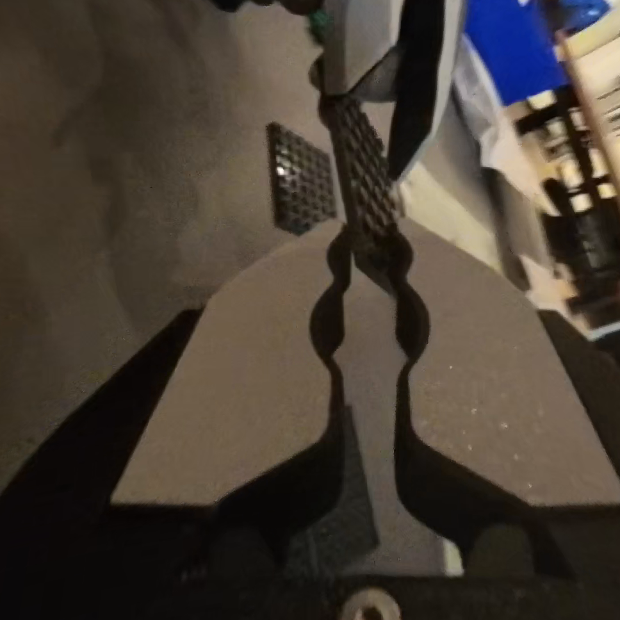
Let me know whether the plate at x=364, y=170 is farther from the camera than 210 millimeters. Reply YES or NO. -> NO.
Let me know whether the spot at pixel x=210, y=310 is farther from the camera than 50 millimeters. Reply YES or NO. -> YES.
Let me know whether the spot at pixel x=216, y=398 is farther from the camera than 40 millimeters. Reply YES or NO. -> YES.
